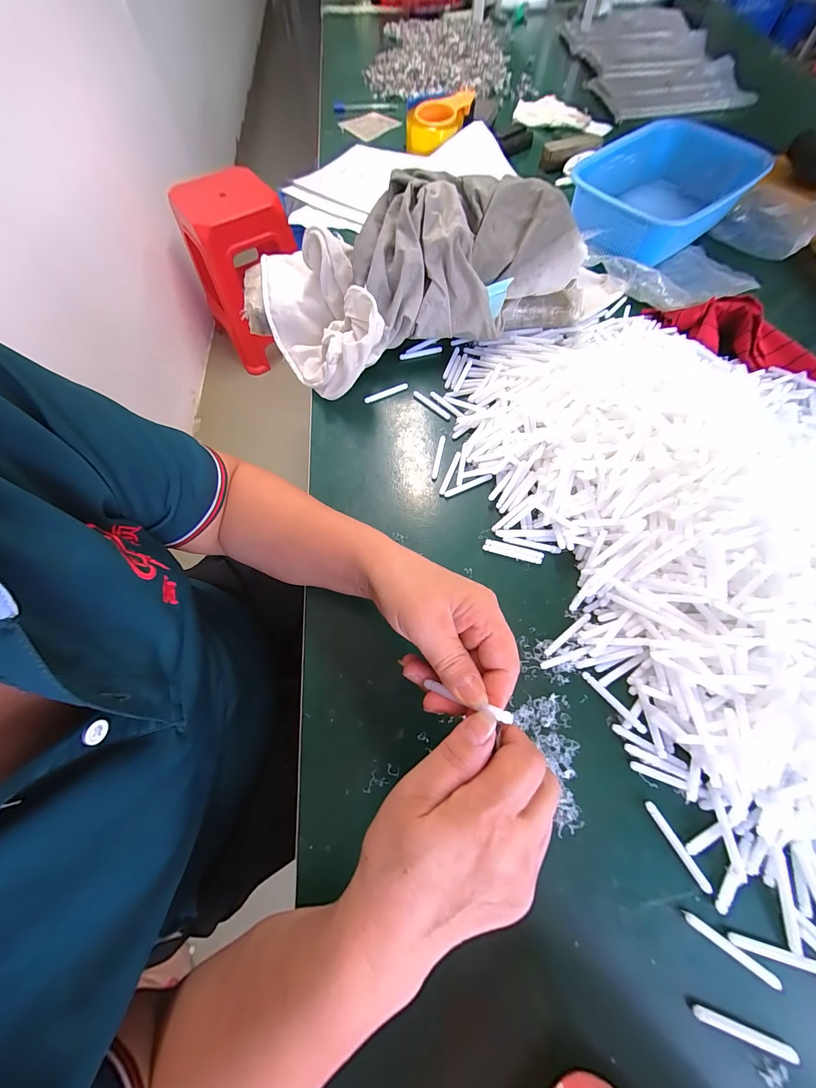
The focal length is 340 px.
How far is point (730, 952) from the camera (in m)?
0.232
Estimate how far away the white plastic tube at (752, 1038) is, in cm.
21.9
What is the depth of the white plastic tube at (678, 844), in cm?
25.5
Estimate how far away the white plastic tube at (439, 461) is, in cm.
40.1
